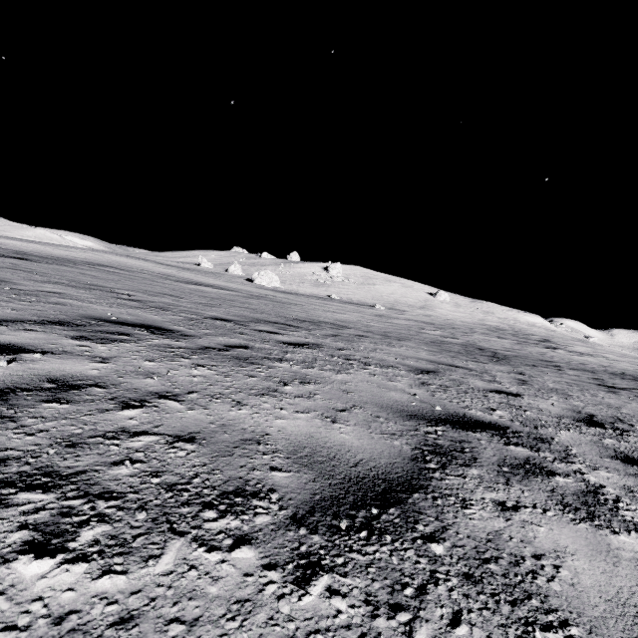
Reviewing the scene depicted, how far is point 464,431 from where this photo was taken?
2645 millimetres

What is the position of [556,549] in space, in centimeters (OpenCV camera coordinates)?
(100, 97, 135)

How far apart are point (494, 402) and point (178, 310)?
19.7 ft

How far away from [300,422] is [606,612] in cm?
157

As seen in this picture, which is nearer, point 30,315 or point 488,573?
point 488,573

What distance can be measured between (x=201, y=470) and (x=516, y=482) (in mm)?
1784

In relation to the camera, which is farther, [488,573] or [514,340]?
[514,340]

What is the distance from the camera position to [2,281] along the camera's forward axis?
5859 mm

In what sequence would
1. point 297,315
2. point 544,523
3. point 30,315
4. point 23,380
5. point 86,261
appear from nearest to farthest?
point 544,523 → point 23,380 → point 30,315 → point 297,315 → point 86,261

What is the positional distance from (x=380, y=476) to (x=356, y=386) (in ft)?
5.74

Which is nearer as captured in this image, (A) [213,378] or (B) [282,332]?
(A) [213,378]

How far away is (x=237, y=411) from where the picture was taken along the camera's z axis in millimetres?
2146

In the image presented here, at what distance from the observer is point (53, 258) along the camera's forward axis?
15.8 meters

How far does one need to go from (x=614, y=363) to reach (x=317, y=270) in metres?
55.6

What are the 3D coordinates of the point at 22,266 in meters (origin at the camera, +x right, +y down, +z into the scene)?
(-8.86, -1.56, 9.53)

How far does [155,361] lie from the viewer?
289 cm

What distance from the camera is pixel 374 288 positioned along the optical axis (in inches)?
2581

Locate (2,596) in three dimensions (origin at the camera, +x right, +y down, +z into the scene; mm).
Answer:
(-763, 669, 769)

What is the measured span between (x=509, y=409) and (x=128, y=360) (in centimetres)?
410

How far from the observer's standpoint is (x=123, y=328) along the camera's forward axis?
13.0ft

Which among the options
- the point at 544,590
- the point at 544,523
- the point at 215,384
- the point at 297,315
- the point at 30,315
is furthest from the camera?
the point at 297,315

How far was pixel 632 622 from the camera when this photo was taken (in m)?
1.05

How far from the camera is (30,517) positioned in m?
1.00
